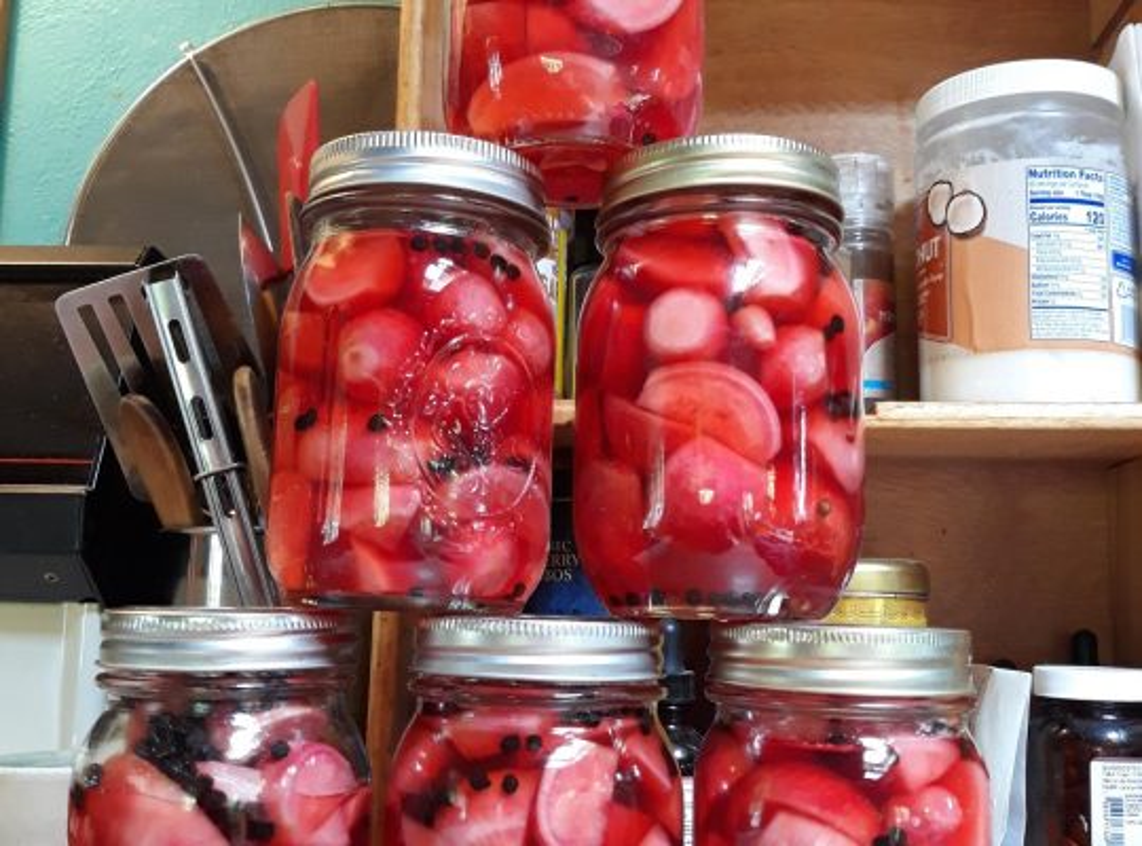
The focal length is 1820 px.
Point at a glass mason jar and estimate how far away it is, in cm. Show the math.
Pixel: (720, 385)
Opposite edges: (715, 614), (724, 136)
Size in the image = sqrt((724 - 715)**2 + (614 - 136)**2) = 478 px
Actual size ~ 14.1 cm
Depth = focal length * actual size / size in the image = 1820 * 14.1 / 478 = 53.7 cm
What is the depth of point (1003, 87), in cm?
67.3
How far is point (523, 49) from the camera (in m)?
0.56
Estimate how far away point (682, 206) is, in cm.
54.7
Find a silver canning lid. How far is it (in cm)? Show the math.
Pixel: (844, 660)
Opposite edges: (711, 654), (969, 663)
Size in the image = sqrt((969 - 711)**2 + (663 - 654)**2) = 258 px
Actual size ~ 7.4 cm
Depth = focal length * actual size / size in the image = 1820 * 7.4 / 258 = 52.2 cm
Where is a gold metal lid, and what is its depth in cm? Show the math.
Pixel: (724, 170)
Opposite edges: (612, 172), (836, 168)
Size in the image = sqrt((836 - 612)**2 + (172 - 168)**2) = 224 px
Actual size ~ 6.7 cm
Depth = focal length * actual size / size in the image = 1820 * 6.7 / 224 = 54.4 cm
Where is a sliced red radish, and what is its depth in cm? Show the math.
Pixel: (546, 96)
Opposite edges: (468, 111), (620, 81)
Size in the image = sqrt((620 - 468)**2 + (111 - 81)**2) = 155 px
Actual size ~ 4.7 cm
Depth = focal length * actual size / size in the image = 1820 * 4.7 / 155 = 55.2 cm
